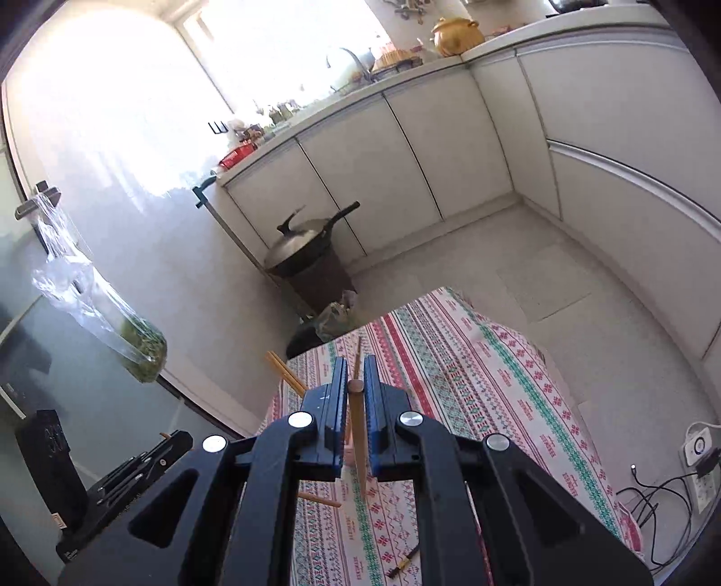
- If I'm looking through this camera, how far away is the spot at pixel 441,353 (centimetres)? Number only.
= 48
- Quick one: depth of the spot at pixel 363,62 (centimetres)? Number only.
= 108
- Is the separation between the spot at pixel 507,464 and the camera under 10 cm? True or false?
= true
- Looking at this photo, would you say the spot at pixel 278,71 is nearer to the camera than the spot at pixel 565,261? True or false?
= false
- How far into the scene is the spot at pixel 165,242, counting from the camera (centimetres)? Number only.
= 70
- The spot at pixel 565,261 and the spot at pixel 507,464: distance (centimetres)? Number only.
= 102
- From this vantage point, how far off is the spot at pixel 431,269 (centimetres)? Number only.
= 115
